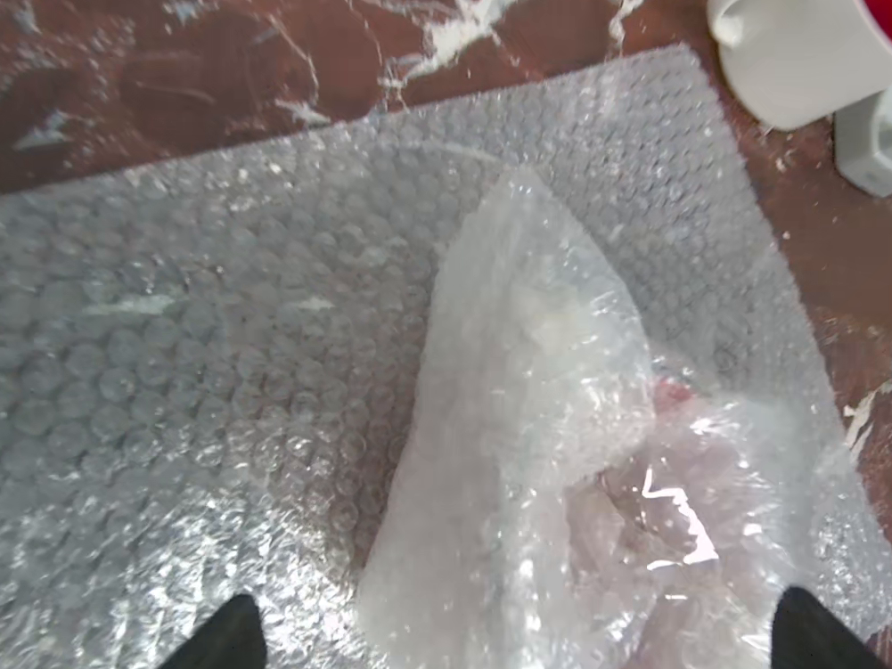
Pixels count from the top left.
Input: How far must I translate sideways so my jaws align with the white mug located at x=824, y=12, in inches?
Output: Right by 5.8 in.
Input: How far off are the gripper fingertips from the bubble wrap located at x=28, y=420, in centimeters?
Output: ~15.8 cm.
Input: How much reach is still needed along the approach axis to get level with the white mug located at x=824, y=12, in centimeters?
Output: ~24.5 cm.
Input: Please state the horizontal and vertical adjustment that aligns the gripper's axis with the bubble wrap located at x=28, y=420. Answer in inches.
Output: Left by 5.5 in and down by 0.9 in.
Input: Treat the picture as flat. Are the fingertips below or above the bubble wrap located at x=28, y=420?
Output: Below.
